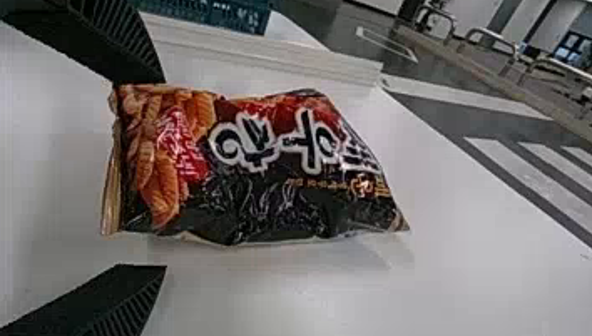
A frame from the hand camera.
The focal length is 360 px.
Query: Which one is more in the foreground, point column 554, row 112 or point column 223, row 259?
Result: Point column 223, row 259.
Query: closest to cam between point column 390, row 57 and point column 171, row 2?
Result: Point column 171, row 2.
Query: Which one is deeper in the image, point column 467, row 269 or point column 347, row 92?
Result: Point column 347, row 92.
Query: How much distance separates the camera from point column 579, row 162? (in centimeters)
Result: ~388.6 centimetres.
